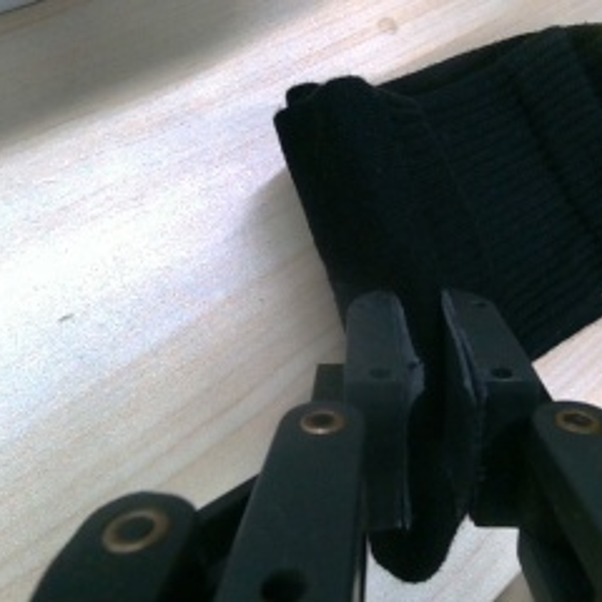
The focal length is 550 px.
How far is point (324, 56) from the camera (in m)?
0.16
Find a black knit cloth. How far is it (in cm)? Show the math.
Position in the image: (490, 171)
Endpoints: (464, 54), (547, 349)
Apparent span = √((547 − 464)² + (349 − 54)²) = 306 px
Real span ≈ 8.6 cm
Distance = focal length × real span / apparent span = 550 × 8.6 / 306 = 15.5 cm
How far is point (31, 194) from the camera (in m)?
0.13
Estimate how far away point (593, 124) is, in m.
0.15
